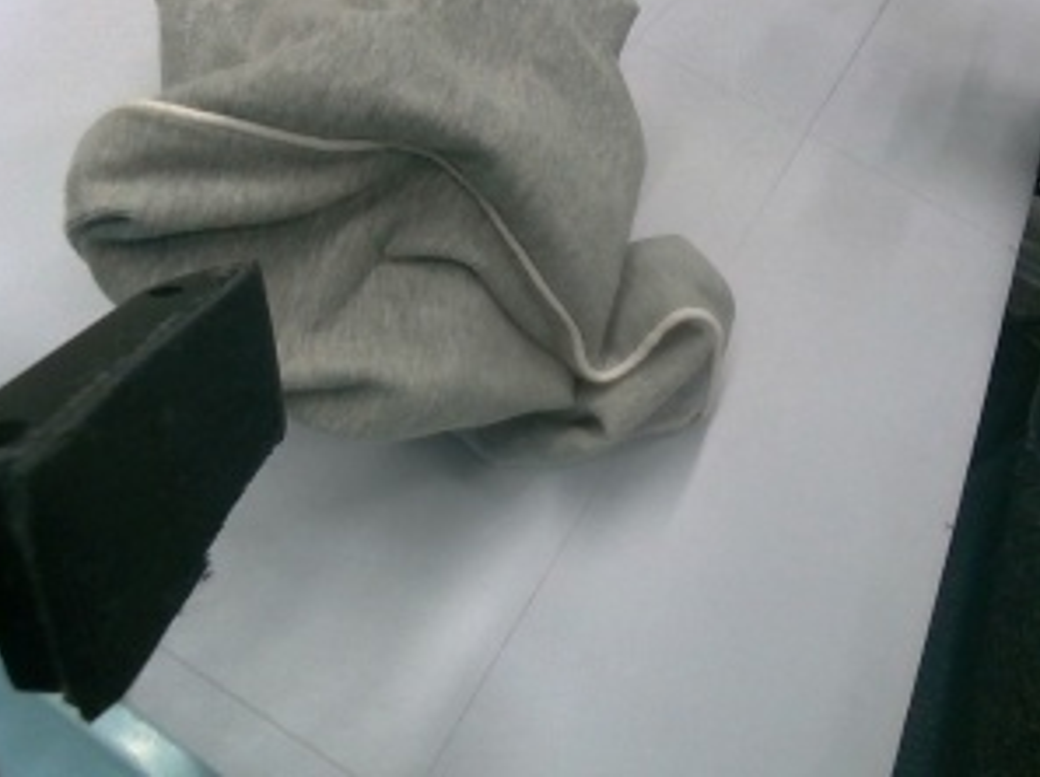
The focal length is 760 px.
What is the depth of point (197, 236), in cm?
15.1
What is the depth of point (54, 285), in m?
0.23
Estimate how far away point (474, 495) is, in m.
0.22
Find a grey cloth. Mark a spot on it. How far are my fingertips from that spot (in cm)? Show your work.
Where the fingertips would meet: at (643, 324), depth ≈ 10.8 cm
Grey cloth: at (383, 141), depth ≈ 16.1 cm
Ahead = object depth - fingertip depth = 16.1 - 10.8 = 5.3 cm
Right of the fingertips ≈ -5.3 cm
Down from the fingertips ≈ -4.1 cm
Total distance = sqrt(ahead^2 + right^2 + down^2) = sqrt(5.3^2 + (-5.3)^2 + (-4.1)^2) = 8.5 cm
